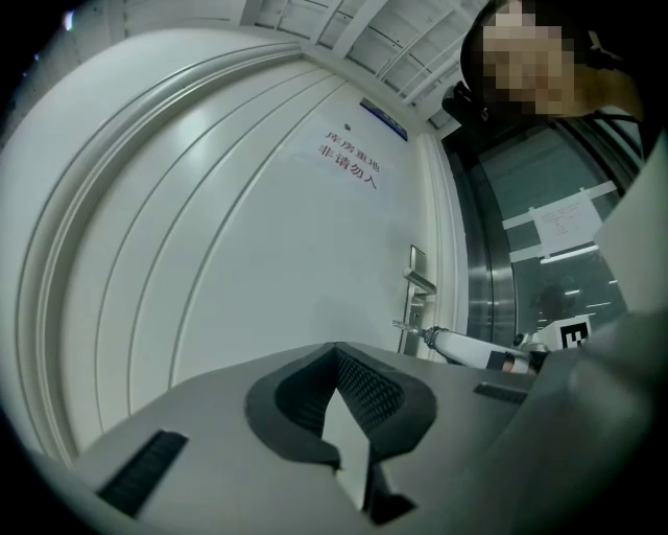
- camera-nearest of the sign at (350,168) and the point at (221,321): the point at (221,321)
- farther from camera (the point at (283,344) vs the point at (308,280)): the point at (308,280)
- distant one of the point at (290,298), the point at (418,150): the point at (418,150)
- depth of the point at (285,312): 24.2 cm
